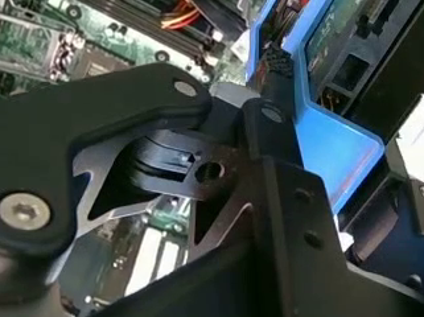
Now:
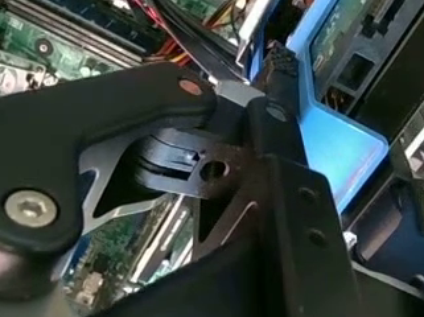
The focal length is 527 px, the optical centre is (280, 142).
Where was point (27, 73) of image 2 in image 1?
[59, 33]
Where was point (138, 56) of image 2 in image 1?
[153, 18]
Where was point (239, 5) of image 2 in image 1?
out of view
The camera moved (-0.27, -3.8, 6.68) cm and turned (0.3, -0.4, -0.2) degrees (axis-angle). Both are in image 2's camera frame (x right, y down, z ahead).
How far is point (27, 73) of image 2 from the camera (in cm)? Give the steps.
Same point in image 1: (59, 33)
Lens distortion: small
Without the rotation = (59, 33) rotated by (-0.3, 0.4, 0.2) degrees = (64, 35)
Disparity in y = 35 - 73 = -38 px
Pixels from centre = 35 - 142 = -107 px
Depth = (focal length * move down - pixels from centre * move ahead) / disparity = (527 * (-3.8) - (-107) * 6.68) / (-38) = (-2002.6 - (-714.76)) / (-38) = -1287.84 / (-38) = 33.9 cm
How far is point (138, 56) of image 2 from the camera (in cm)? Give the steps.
Same point in image 1: (153, 18)
Lens distortion: small
Without the rotation = (153, 18) rotated by (-0.3, 0.4, 0.2) degrees = (157, 21)
Disparity in y = 21 - 56 = -35 px
Pixels from centre = 21 - 142 = -121 px
Depth = (focal length * move down - pixels from centre * move ahead) / disparity = (527 * (-3.8) - (-121) * 6.68) / (-35) = (-2002.6 - (-808.28)) / (-35) = -1194.32 / (-35) = 34.1 cm
